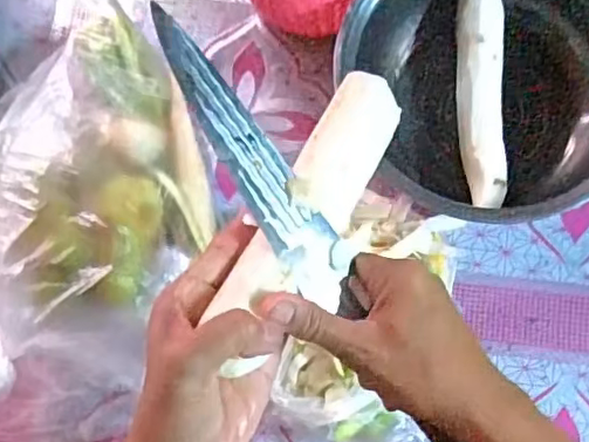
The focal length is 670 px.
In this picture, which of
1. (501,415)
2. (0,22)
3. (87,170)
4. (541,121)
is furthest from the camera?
(0,22)

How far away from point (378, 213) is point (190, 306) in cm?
31.7

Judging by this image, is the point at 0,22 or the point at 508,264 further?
the point at 0,22

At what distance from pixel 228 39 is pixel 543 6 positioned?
1.042ft

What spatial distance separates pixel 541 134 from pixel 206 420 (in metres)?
0.491

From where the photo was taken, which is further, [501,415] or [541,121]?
[541,121]

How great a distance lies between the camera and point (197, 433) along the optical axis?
0.305 m

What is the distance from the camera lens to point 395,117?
42.3 cm

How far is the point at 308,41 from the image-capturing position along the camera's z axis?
705 millimetres

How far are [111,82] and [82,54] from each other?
1.70 inches

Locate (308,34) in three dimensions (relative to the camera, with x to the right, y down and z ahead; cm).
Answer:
(1.7, -18.4, 69.3)

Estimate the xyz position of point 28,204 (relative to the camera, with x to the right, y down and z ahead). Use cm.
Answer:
(-21.0, -1.1, 56.3)

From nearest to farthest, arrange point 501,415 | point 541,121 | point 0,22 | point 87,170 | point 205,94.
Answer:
1. point 501,415
2. point 205,94
3. point 87,170
4. point 541,121
5. point 0,22

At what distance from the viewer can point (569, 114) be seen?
642 mm

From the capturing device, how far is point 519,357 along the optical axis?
1.955 feet

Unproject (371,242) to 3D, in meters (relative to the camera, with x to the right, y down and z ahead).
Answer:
(0.071, 0.020, 0.600)

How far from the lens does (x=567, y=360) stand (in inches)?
23.12

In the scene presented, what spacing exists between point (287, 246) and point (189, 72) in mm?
101

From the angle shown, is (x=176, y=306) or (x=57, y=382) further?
(x=57, y=382)

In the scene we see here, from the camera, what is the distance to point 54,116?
24.36 inches

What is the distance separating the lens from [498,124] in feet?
2.080

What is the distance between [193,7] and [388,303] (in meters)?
0.489

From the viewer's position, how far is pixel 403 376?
0.324 m
